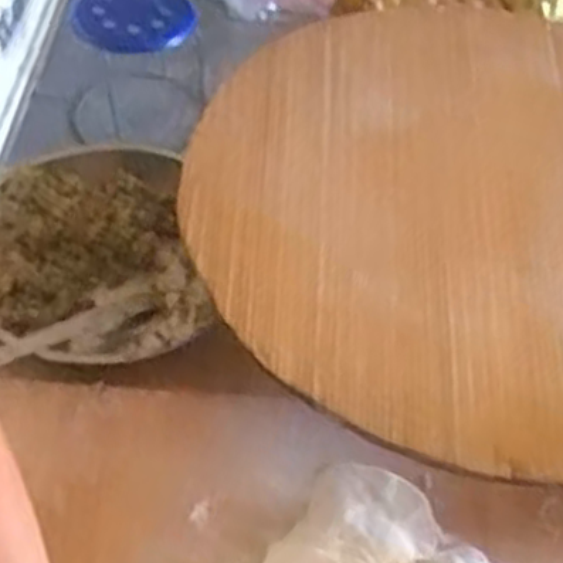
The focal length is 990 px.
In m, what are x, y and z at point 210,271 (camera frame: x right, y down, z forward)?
(-0.045, -0.007, 0.632)

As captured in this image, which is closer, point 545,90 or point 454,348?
point 454,348

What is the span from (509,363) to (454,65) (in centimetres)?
31.9

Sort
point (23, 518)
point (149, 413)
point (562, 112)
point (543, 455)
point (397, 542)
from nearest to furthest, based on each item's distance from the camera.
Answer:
point (23, 518), point (543, 455), point (397, 542), point (149, 413), point (562, 112)

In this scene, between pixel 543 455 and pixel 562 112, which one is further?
pixel 562 112

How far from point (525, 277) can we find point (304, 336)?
0.517ft

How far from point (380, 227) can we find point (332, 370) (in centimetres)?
13.5

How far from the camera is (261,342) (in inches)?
23.77

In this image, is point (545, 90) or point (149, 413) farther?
point (545, 90)

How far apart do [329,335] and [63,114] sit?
155.5 centimetres

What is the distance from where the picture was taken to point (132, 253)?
0.803 m

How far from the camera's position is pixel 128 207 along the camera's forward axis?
81.6 cm

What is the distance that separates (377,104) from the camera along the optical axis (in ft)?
2.506

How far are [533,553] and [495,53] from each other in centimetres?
41.0

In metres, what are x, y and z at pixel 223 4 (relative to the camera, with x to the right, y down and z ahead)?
(-0.133, -0.632, 2.253)

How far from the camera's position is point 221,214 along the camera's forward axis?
0.666 metres

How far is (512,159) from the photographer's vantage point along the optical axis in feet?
2.432

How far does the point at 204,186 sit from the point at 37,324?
16.7 centimetres

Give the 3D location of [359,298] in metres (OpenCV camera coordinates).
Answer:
(0.050, 0.010, 0.632)

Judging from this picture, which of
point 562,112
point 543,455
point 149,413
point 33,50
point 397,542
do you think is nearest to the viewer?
point 543,455

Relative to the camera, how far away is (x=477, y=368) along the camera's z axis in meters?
0.594

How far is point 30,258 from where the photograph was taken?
76.0cm

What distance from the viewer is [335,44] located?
788 mm
